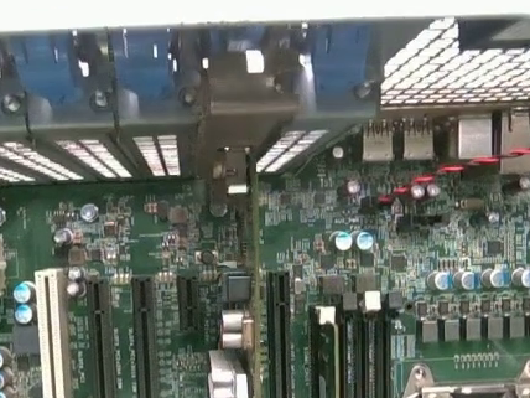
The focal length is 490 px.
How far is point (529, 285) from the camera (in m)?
0.223
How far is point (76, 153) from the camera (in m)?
0.146
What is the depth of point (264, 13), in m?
0.071
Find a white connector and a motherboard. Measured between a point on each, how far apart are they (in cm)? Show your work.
White connector: pixel (51, 279), depth ≈ 20.9 cm
Motherboard: pixel (414, 285), depth ≈ 22.9 cm
Difference in the image plane ≈ 16.5 cm
Depth difference = 22.9 - 20.9 = 2.0 cm
Distance = √(difference in the image plane² + depth difference²) = √(16.5² + 2.0²) = 16.6 cm
